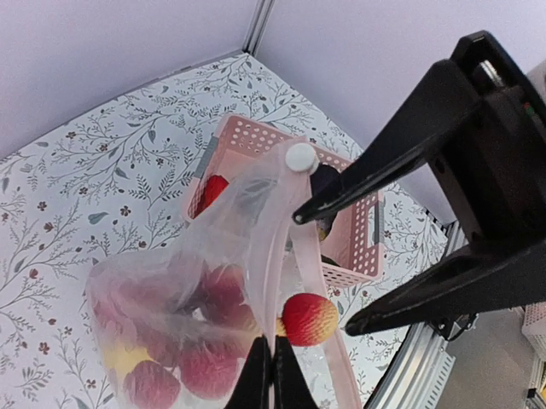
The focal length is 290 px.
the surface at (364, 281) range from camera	404 millimeters
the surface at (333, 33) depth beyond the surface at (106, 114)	114 millimeters
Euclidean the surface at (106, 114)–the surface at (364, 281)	536 millimeters
